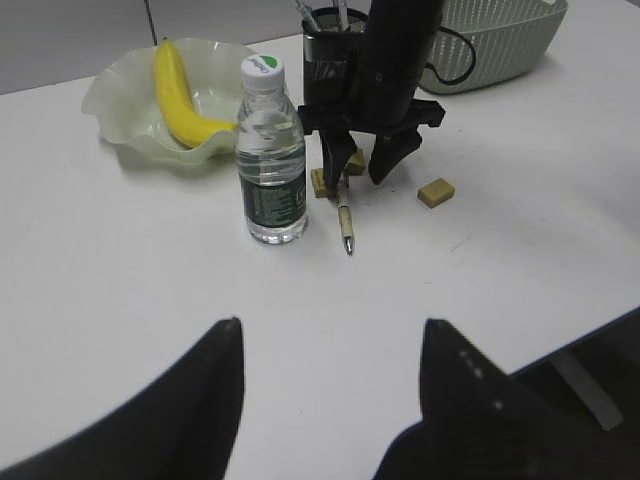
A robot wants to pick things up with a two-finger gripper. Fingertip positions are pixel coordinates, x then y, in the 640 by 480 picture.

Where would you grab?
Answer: [[228, 109], [304, 105]]

